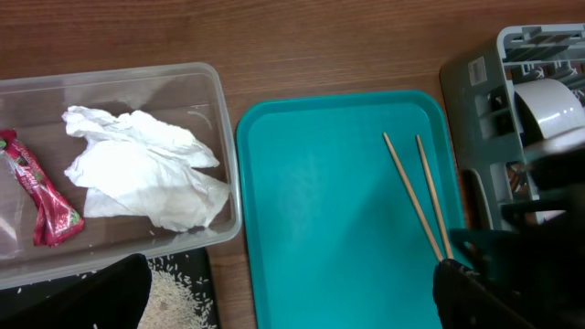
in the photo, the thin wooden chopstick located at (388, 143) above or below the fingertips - Above.
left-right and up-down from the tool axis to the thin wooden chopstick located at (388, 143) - Right by 13.9 cm; down by 8.9 cm.
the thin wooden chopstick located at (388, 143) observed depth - 43.3 cm.
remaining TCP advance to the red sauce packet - 20.0 cm.
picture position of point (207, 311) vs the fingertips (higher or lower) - Lower.
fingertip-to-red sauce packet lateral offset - Left by 26.4 cm.
